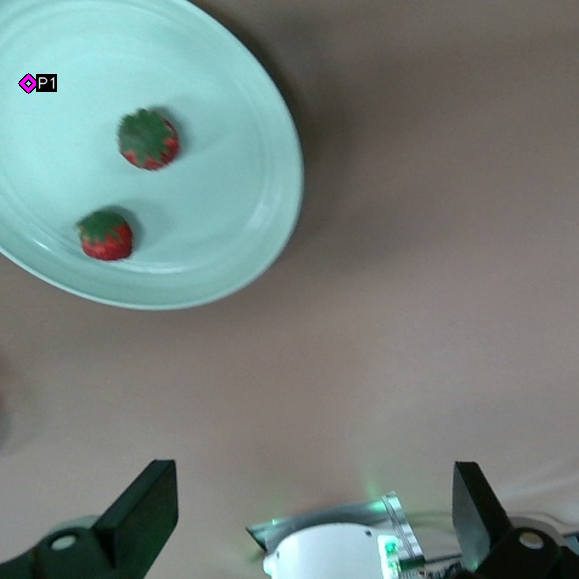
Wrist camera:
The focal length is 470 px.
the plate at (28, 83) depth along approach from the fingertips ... 3.8 inches
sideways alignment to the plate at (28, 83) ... 6.3 inches left
